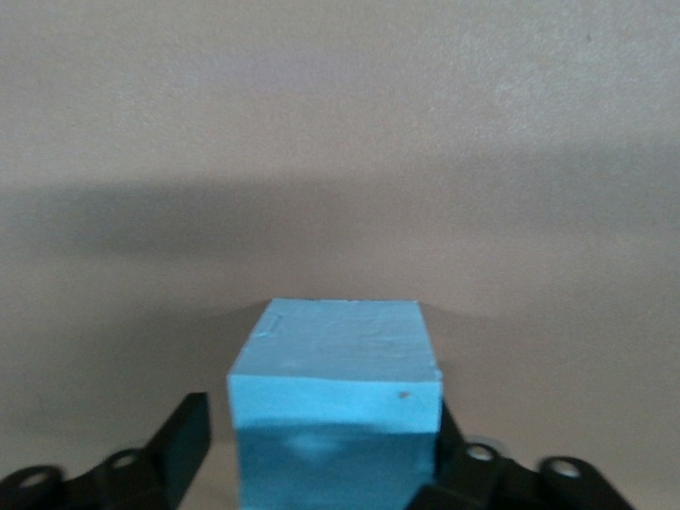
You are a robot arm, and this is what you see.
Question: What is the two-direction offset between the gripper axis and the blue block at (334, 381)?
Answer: Shift 0.8 centimeters to the right and 3.1 centimeters up.

